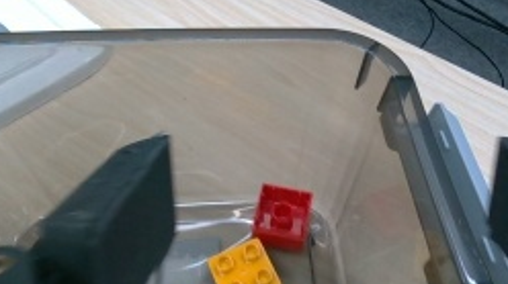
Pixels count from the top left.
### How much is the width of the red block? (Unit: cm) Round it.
3 centimeters.

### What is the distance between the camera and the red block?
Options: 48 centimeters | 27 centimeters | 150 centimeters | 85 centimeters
27 centimeters

